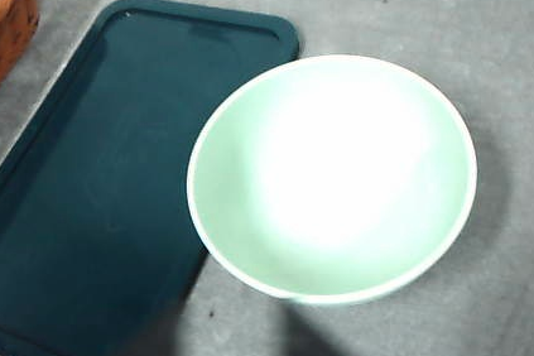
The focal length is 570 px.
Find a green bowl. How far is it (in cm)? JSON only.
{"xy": [332, 171], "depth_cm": 34.0}
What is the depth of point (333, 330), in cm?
29.3
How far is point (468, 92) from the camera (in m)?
0.341
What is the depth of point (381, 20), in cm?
38.3
